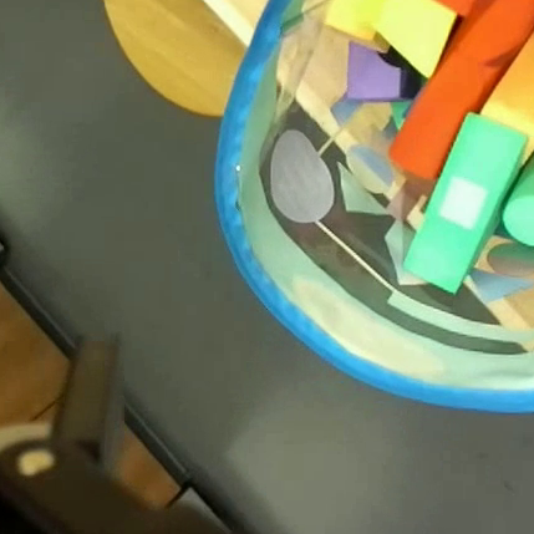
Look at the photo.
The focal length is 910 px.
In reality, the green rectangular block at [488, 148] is 4 centimetres wide.
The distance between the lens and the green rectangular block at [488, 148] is 53 centimetres.
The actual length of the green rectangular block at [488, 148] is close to 11 centimetres.
